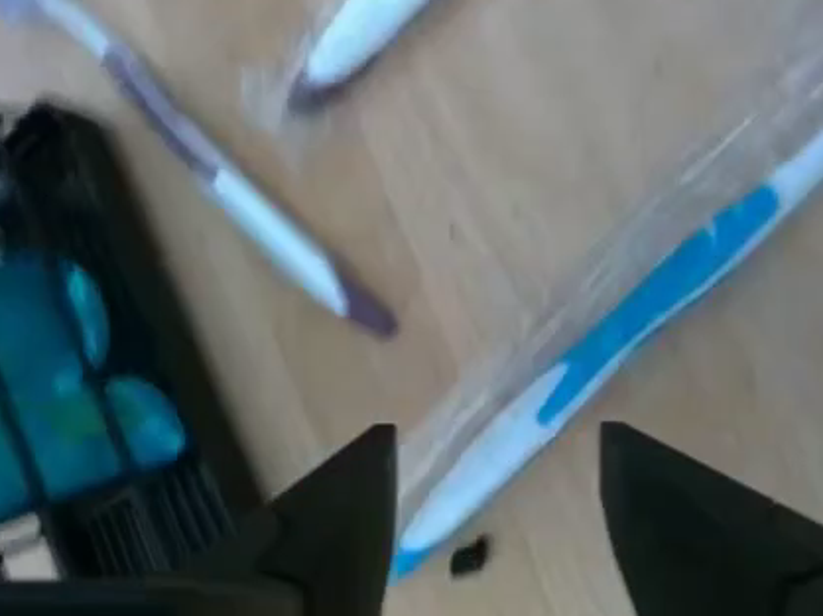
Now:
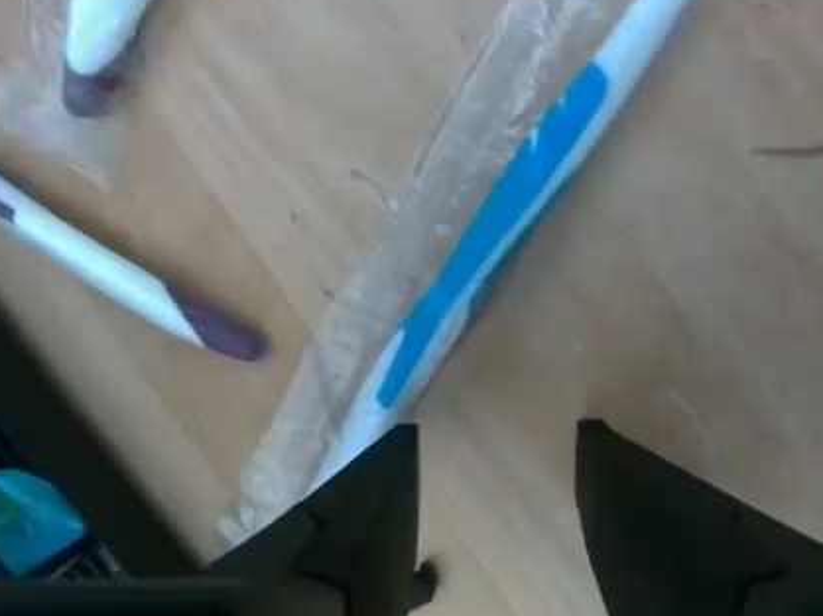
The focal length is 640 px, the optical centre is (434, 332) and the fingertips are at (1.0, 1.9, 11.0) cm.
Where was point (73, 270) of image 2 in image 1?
[252, 231]
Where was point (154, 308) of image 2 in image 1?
[314, 278]
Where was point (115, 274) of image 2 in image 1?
[291, 244]
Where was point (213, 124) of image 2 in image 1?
[407, 146]
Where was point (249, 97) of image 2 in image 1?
[444, 133]
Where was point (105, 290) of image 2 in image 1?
[271, 253]
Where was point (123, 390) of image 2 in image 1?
[250, 339]
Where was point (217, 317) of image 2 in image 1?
[366, 299]
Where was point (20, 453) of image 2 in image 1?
[161, 371]
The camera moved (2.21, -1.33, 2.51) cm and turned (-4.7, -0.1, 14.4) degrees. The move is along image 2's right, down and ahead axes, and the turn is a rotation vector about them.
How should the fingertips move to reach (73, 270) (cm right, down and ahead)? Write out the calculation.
Match in image 1: (252, 231)
Lens distortion: small
Without the rotation = (252, 231) rotated by (4.7, 0.1, -14.4) degrees = (225, 226)
Parallax in x = 225 − 73 = 152 px
Pixels from centre = 225 − 434 = -209 px
Depth = (focal length × move right − pixels from centre × move ahead) / parallax = (640 × 2.21 − (-209) × 2.51) / 152 = (1414.4 − (-524.59)) / 152 = 1938.99 / 152 = 12.8 cm
Right of the camera = (x − centre x) × depth / focal length = (73 − 434) × 12.8 / 640 = -7.2 cm
Down from the camera = (y − centre y) × depth / focal length = (270 − 332) × 12.8 / 640 = -1.2 cm
From the fingertips = (right, down, depth) − fingertips = (-7.2, -1.2, 12.8) − (1.0, 1.9, 11.0) = (-8.2, -3.1, 1.8) cm
Between the fingers? no
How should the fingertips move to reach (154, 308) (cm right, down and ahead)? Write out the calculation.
Match in image 1: (314, 278)
Lens distortion: small
Without the rotation = (314, 278) rotated by (4.7, 0.1, -14.4) degrees = (298, 257)
Parallax in x = 298 − 154 = 144 px
Pixels from centre = 298 − 434 = -136 px
Depth = (focal length × move right − pixels from centre × move ahead) / parallax = (640 × 2.21 − (-136) × 2.51) / 144 = (1414.4 − (-341.36)) / 144 = 1755.76 / 144 = 12.2 cm
Right of the camera = (x − centre x) × depth / focal length = (154 − 434) × 12.2 / 640 = -5.3 cm
Down from the camera = (y − centre y) × depth / focal length = (308 − 332) × 12.2 / 640 = -0.5 cm
From the fingertips = (right, down, depth) − fingertips = (-5.3, -0.5, 12.2) − (1.0, 1.9, 11.0) = (-6.3, -2.4, 1.2) cm
Between the fingers? no
